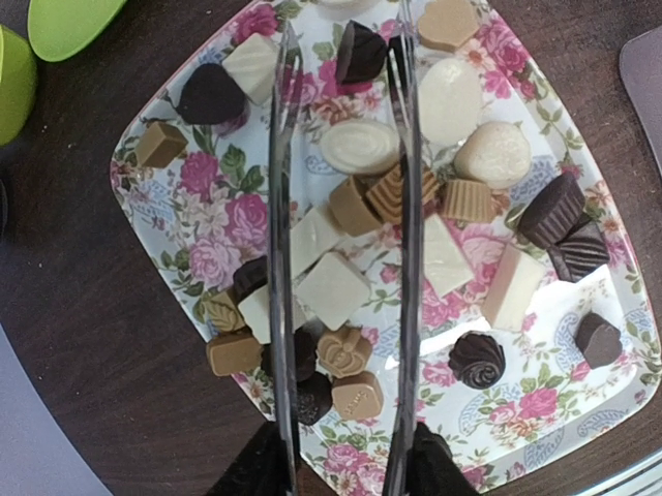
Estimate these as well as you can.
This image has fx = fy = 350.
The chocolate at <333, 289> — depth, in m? Close to 0.155 meters.
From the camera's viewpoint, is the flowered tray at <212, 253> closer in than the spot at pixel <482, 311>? no
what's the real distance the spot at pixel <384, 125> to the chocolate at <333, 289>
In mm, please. ~76 millimeters
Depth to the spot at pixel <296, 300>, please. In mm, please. It's roughly 177 millimeters from the lens.
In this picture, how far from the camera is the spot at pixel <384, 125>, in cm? I'd say 14.3 centimeters.
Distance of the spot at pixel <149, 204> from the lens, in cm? Roughly 18.4 centimeters from the viewpoint.
